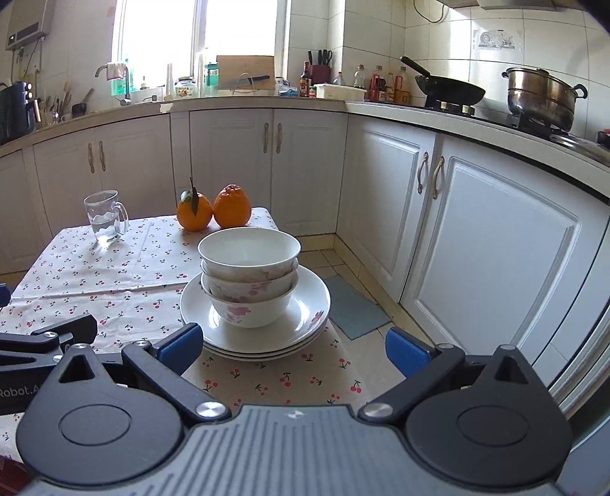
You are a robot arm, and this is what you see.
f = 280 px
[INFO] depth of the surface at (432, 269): 0.873 m
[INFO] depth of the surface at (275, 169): 1.292 m
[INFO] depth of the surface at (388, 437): 0.045 m
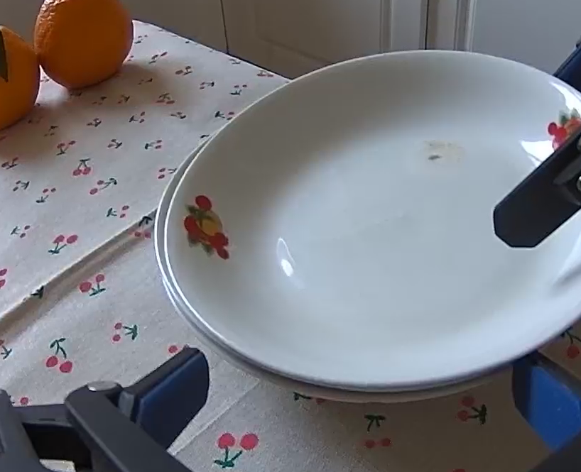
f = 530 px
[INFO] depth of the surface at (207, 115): 0.338 m
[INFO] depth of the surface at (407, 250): 0.190 m
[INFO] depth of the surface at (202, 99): 0.354 m
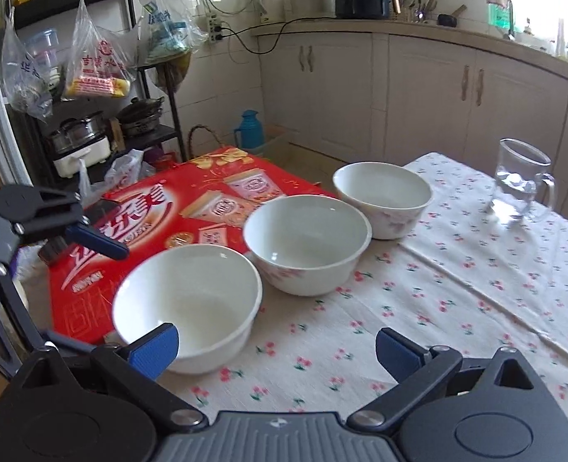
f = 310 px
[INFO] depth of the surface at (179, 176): 0.542 m
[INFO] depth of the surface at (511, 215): 0.345 m
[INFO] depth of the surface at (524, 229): 0.331 m
